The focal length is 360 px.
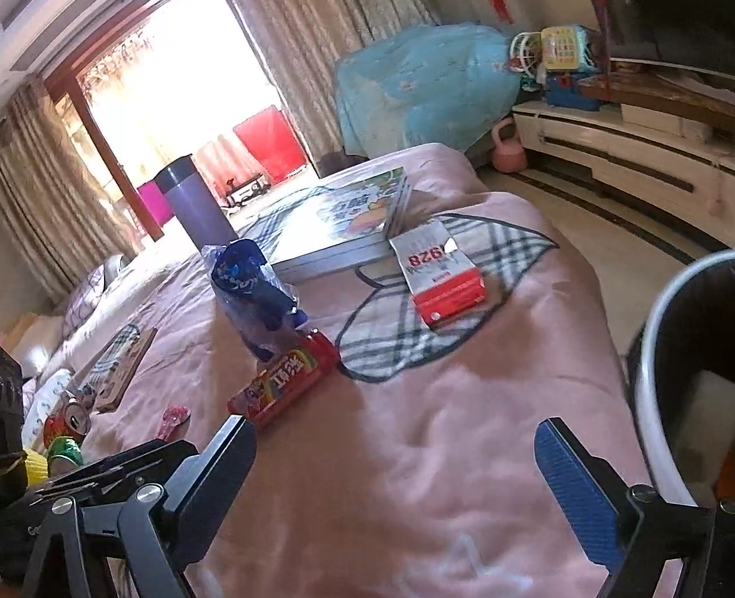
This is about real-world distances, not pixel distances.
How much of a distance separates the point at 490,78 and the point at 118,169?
2.47 m

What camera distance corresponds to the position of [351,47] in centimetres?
190.1

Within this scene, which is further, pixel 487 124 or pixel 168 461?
pixel 487 124

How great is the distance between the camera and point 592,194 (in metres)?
1.10

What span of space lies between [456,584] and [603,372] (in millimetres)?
125

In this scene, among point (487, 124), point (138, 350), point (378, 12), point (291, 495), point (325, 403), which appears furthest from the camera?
point (378, 12)

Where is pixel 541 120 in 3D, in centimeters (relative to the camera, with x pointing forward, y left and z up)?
(116.2, -66.8, 71.9)

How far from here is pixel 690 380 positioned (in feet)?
0.50

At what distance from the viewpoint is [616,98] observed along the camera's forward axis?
75.5 cm

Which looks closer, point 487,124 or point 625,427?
point 625,427

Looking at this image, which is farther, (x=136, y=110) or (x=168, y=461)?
(x=136, y=110)

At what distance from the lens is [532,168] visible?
1.42m

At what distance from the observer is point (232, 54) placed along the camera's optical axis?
2494 mm

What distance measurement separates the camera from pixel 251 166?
11.030 ft

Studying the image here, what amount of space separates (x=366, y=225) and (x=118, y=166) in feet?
8.68

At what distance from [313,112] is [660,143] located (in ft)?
6.50

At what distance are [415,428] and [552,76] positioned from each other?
1.47m

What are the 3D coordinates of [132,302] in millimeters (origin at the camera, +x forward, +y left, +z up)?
(1392, 1091, 0)

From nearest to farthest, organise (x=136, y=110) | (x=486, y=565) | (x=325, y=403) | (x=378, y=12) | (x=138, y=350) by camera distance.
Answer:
(x=486, y=565), (x=325, y=403), (x=138, y=350), (x=378, y=12), (x=136, y=110)

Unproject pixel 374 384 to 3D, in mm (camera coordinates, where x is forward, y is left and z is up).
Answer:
(228, -4, -56)

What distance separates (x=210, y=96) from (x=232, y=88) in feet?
0.73

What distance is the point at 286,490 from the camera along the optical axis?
0.19m

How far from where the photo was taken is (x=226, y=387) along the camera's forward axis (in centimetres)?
30.0
